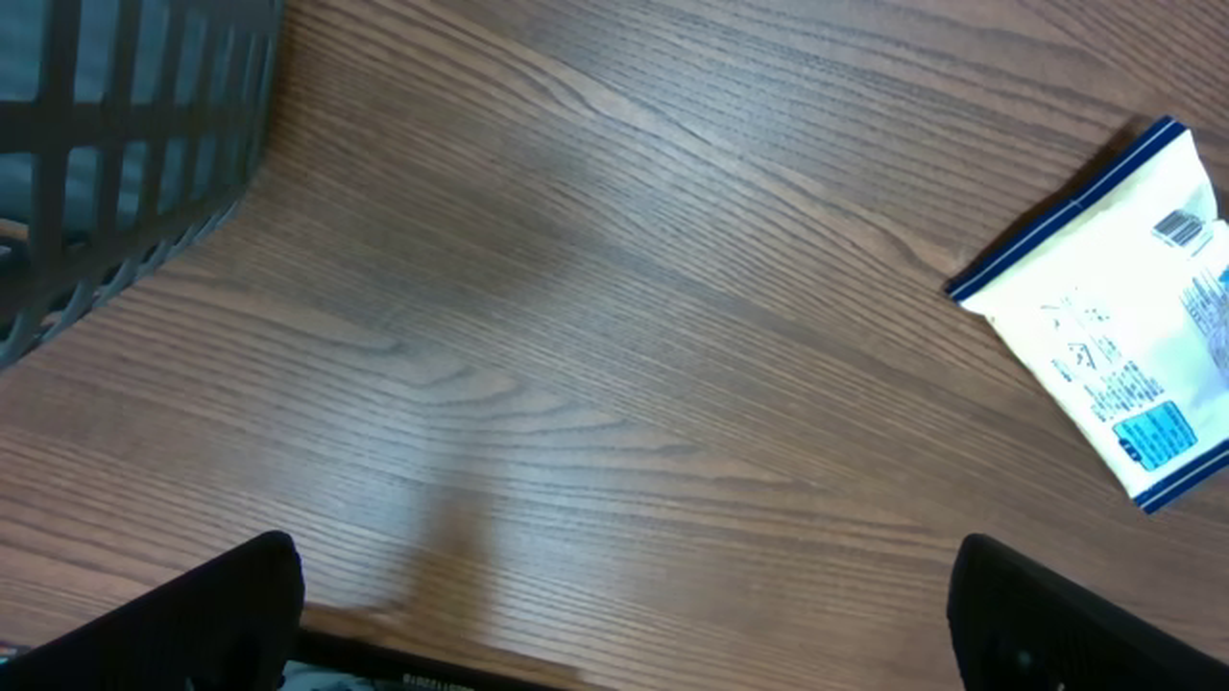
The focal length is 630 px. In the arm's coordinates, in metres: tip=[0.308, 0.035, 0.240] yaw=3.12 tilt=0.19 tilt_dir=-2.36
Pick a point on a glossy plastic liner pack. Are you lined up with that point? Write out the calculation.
Glossy plastic liner pack: pixel (1099, 290)
Going straight down, the gripper lands at: (554, 263)
Offset right in the image ~ 0.320 m
Offset up in the image ~ -0.017 m
Image right, in the arm's axes = (cos(yaw), sin(yaw)) = (cos(3.12), sin(3.12)) = (-1.000, 0.022)
Image up, in the arm's axes = (-sin(yaw), cos(yaw)) = (-0.022, -1.000)
Move = offset right * image right + offset up * image up = 0.320 * (-1.000, 0.022) + (-0.017) * (-0.022, -1.000) = (-0.320, 0.024) m
Goal = tip + move = (0.308, 0.035) + (-0.320, 0.024) = (-0.012, 0.059) m
Length of the move = sqrt((-0.320)**2 + 0.024**2) = 0.321 m
Lined up (within 0.02 m)? 0.321 >= 0.02, so no
